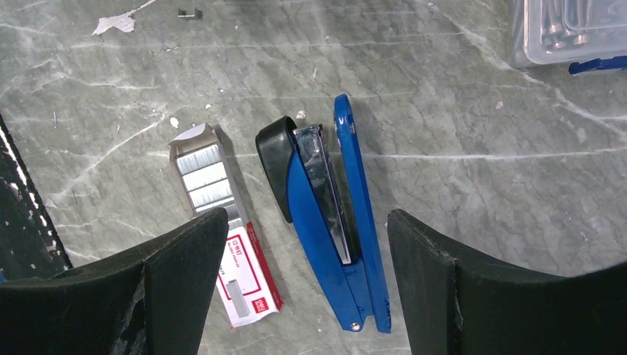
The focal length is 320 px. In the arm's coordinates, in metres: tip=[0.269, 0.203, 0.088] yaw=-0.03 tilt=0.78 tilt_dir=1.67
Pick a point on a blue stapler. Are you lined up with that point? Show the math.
Blue stapler: pixel (336, 222)
Where the gripper would land if lowered vertically: (322, 196)
Gap right in the picture ≈ 0.009 m
Gap up in the picture ≈ -0.016 m
Picture right, in the arm's axes = (cos(yaw), sin(yaw)) = (cos(-0.03), sin(-0.03)) = (1.000, -0.030)
Picture up, in the arm's axes = (-sin(yaw), cos(yaw)) = (0.030, 1.000)
Move = gap right × picture right + gap up × picture up = 0.009 × (1.000, -0.030) + (-0.016) × (0.030, 1.000) = (0.009, -0.016) m
Target = tip + move = (0.269, 0.203) + (0.009, -0.016) = (0.278, 0.187) m
Distance to move = √(0.009² + (-0.016)²) = 0.018 m
Lined up (within 0.02 m)? 0.018 < 0.02, so yes
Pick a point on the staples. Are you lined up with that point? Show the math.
Staples: pixel (205, 176)
Where the gripper would land if lowered vertically: (322, 196)
Gap right in the picture ≈ -0.086 m
Gap up in the picture ≈ 0.011 m
Picture right, in the arm's axes = (cos(yaw), sin(yaw)) = (cos(-0.03), sin(-0.03)) = (1.000, -0.030)
Picture up, in the arm's axes = (-sin(yaw), cos(yaw)) = (0.030, 1.000)
Move = gap right × picture right + gap up × picture up = -0.086 × (1.000, -0.030) + 0.011 × (0.030, 1.000) = (-0.086, 0.014) m
Target = tip + move = (0.269, 0.203) + (-0.086, 0.014) = (0.183, 0.217) m
Distance to move = √((-0.086)² + 0.014²) = 0.087 m
Lined up (within 0.02 m)? 0.087 ≥ 0.02, so no
